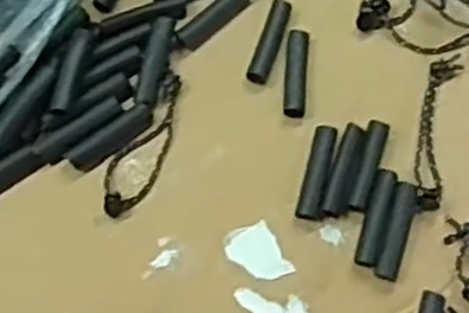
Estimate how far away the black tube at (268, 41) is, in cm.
35.8
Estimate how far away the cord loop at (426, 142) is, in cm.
34.3
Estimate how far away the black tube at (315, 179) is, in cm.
33.4
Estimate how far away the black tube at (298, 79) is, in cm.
35.2
